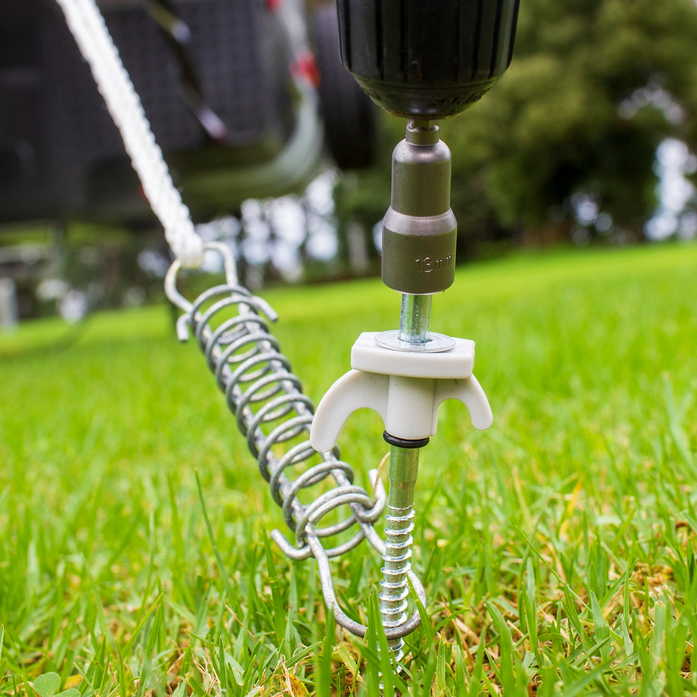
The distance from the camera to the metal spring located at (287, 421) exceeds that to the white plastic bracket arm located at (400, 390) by 3 in.
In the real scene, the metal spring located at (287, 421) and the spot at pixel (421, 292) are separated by 4 in, point to point.
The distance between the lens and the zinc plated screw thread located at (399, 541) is 11 in.
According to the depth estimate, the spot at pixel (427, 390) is 10 in from the camera.
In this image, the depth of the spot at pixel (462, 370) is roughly 10 in.
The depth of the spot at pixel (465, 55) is 9 in.
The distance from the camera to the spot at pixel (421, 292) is 9 in.
